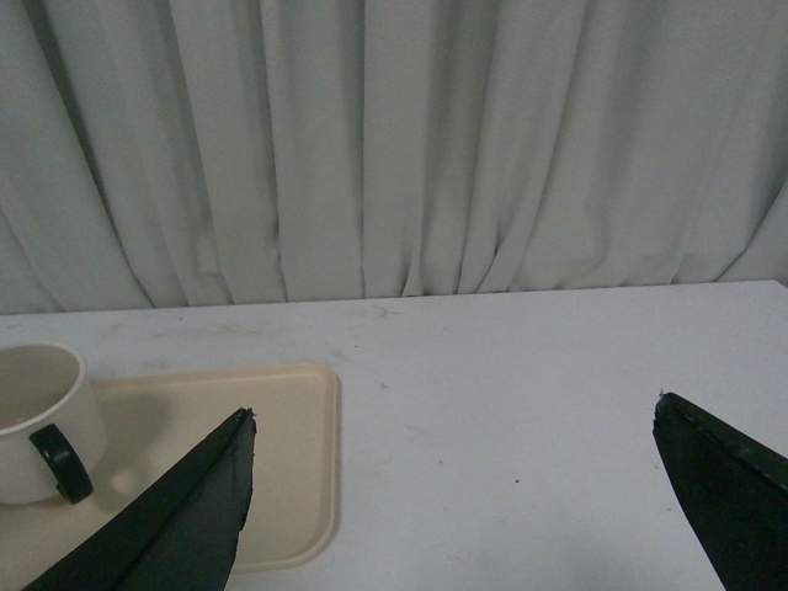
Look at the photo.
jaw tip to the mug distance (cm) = 33.9
